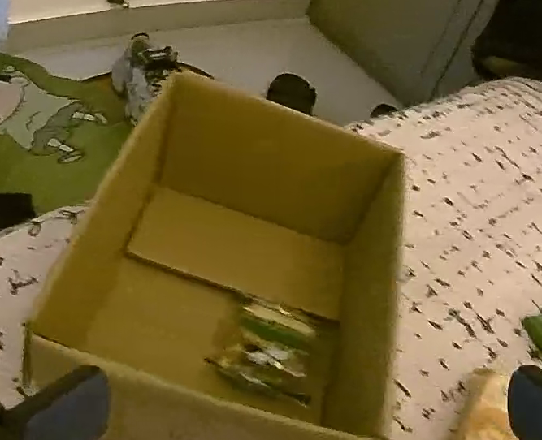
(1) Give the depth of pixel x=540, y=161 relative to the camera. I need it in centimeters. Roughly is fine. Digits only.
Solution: 59
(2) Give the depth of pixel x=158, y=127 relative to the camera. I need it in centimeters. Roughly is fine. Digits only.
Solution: 35
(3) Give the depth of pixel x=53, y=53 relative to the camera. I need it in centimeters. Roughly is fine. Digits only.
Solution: 127
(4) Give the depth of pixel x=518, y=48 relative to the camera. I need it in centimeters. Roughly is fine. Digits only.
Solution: 77
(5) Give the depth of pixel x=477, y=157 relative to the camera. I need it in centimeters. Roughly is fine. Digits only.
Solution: 56
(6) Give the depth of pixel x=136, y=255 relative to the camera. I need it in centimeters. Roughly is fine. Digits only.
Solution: 37
